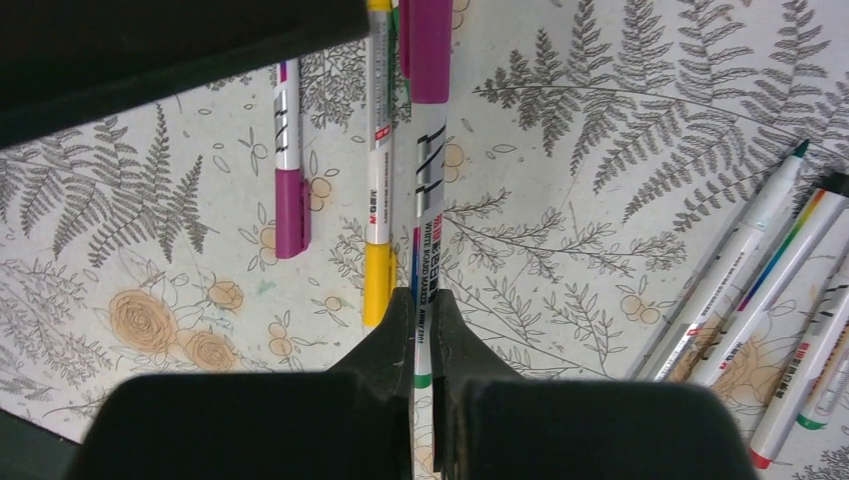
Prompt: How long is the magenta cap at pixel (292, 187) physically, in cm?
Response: 3.9

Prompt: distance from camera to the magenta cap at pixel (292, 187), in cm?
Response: 18.8

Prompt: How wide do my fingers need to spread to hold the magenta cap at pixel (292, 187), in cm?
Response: 1.4

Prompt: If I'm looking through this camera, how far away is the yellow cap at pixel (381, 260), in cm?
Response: 19.4

